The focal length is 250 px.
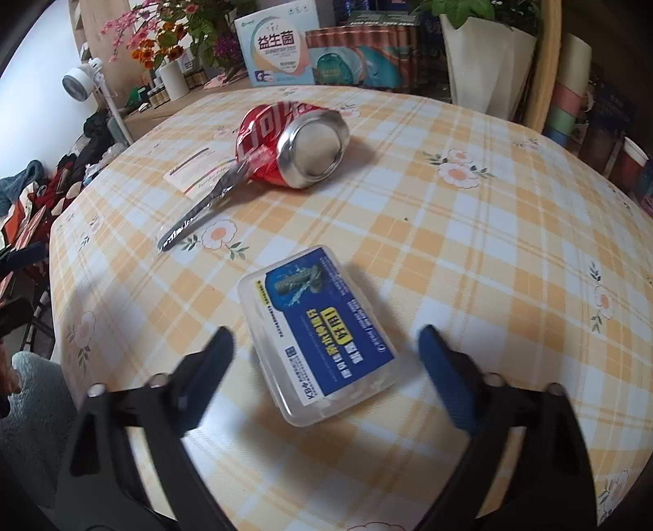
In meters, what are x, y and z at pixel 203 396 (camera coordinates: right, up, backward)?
(-0.045, -0.049, -0.074)

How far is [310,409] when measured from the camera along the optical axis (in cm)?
8.6

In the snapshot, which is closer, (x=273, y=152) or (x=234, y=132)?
(x=273, y=152)

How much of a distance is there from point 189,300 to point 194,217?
7.5 cm

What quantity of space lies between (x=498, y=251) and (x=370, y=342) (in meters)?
0.120

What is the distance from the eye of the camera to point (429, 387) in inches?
4.17

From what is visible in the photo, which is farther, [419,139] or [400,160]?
[419,139]

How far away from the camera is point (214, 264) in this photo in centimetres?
16.7

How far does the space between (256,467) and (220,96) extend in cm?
68.6

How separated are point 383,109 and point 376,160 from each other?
0.467ft

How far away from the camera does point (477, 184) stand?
0.617ft

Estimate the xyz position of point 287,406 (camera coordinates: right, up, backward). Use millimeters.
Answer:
(-16, -58, -88)

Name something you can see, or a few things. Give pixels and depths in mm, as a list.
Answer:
- crushed red can (292, 143): 162 mm
- black plastic fork (203, 208): 189 mm
- blue label (322, 333): 102 mm

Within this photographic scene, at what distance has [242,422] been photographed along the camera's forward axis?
105mm

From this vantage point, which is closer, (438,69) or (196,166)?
(196,166)

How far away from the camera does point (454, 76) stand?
30.5cm

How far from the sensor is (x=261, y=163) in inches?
7.40

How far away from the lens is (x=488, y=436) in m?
0.043
